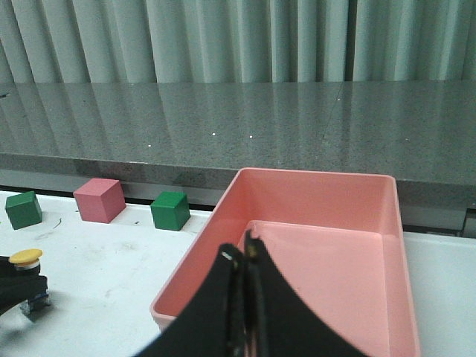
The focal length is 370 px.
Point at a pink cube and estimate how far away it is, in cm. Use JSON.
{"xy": [100, 197], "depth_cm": 66.0}
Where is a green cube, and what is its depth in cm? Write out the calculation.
Location: (171, 212)
Endpoints: (170, 192), (170, 230)
Span in the image = 230 - 192 = 38 px
Physical span ≈ 6.8 cm
Distance from the camera = focal length × physical span / span in the image = 370 × 6.8 / 38 = 66.2 cm
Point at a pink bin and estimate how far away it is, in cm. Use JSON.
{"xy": [328, 226], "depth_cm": 60.5}
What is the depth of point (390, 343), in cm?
40.2
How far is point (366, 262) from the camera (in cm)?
52.7
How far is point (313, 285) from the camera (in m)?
0.49
